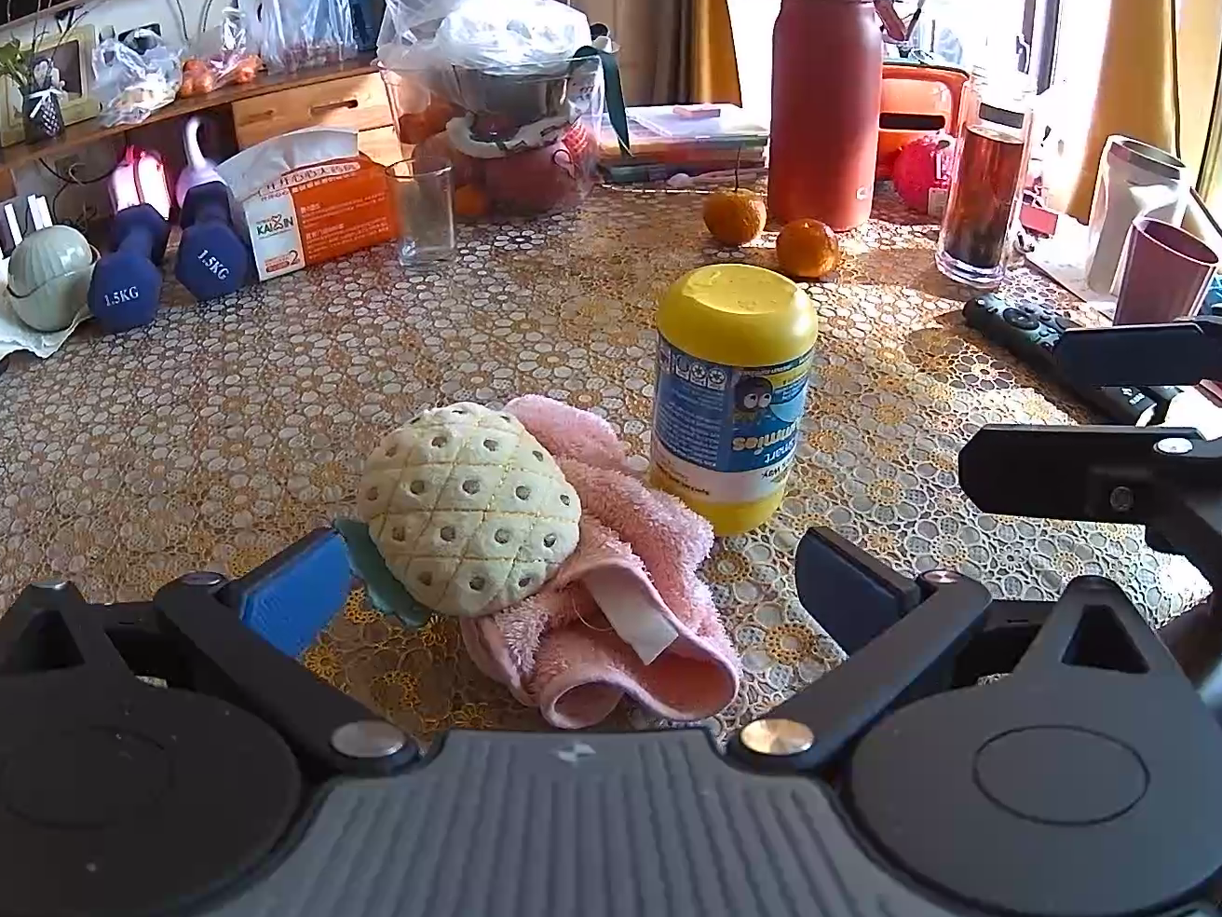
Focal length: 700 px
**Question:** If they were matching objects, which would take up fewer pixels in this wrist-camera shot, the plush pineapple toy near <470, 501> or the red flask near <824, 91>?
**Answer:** the red flask

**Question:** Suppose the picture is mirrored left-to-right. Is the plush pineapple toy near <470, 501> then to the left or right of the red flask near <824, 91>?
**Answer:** right

